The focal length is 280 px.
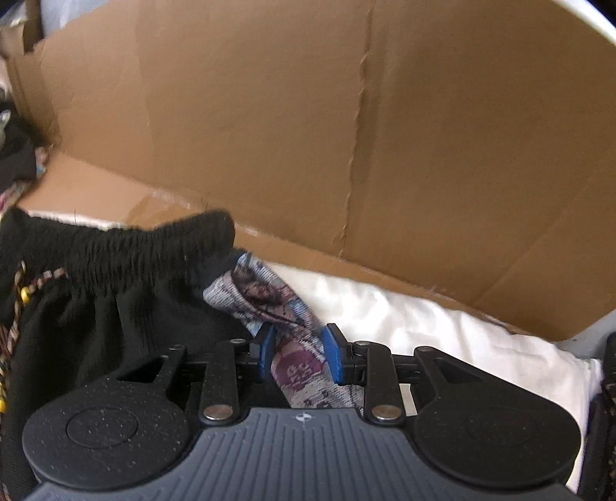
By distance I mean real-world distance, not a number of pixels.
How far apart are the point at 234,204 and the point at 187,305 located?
11.4cm

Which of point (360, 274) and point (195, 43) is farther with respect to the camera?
point (360, 274)

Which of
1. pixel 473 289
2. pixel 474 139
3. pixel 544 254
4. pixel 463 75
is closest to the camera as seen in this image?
pixel 463 75

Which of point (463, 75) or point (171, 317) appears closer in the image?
point (463, 75)

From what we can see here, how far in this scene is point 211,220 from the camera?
162mm

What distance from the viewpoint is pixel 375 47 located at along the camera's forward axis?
0.307 ft

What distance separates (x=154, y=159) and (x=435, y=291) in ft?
0.955

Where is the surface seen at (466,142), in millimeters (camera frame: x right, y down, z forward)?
(77, -56, 109)

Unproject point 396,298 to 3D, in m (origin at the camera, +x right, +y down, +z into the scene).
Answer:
(0.065, 0.026, 0.190)

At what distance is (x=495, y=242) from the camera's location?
145mm

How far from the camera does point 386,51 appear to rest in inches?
3.65

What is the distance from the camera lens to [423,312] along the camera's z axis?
18.0 centimetres

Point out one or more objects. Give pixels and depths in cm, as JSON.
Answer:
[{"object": "waistband", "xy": [127, 242], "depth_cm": 15.4}]

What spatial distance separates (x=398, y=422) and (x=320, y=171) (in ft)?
0.494

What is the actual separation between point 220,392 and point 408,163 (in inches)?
5.35

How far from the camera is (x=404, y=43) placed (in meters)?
0.086

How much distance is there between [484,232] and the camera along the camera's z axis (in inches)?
5.66

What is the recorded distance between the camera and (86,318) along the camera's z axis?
0.141 metres
